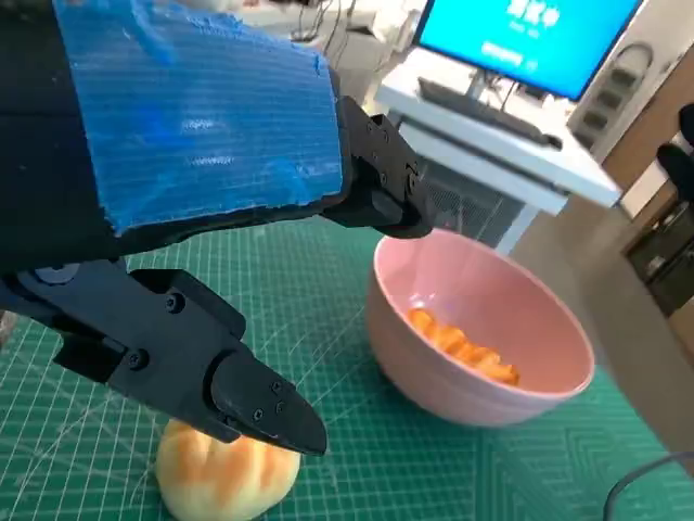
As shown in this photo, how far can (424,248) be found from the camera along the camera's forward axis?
41.4 centimetres

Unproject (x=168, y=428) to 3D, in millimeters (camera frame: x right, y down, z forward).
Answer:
(-96, 89, 229)

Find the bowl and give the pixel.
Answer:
(477, 332)

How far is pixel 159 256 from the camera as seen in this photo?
379mm

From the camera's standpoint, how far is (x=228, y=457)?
21.2 cm

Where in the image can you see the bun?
(225, 473)

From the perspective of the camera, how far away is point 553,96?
1180mm

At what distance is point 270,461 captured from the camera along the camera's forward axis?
0.22m

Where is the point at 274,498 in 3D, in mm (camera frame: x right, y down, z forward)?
(-38, 126, 225)

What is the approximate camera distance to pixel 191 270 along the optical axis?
14.96 inches

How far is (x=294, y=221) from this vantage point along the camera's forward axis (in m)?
0.51

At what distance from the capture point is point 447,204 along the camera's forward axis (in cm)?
129.9
